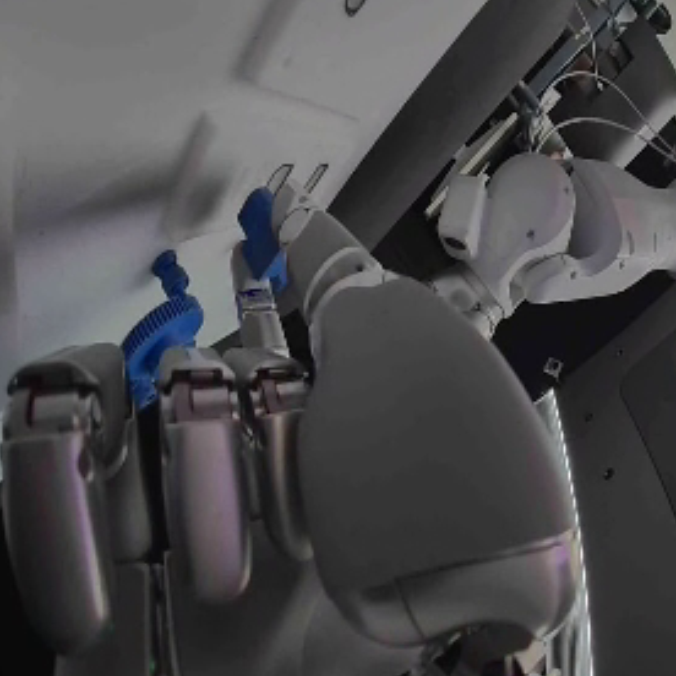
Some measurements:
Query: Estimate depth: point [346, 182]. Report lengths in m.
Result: 0.28 m
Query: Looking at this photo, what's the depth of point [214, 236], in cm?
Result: 18 cm
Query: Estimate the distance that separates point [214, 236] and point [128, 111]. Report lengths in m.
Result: 0.10 m
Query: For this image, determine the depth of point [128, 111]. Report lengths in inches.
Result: 3 in
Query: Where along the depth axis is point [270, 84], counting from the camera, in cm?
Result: 11 cm
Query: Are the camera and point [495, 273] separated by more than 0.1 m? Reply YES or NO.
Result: YES
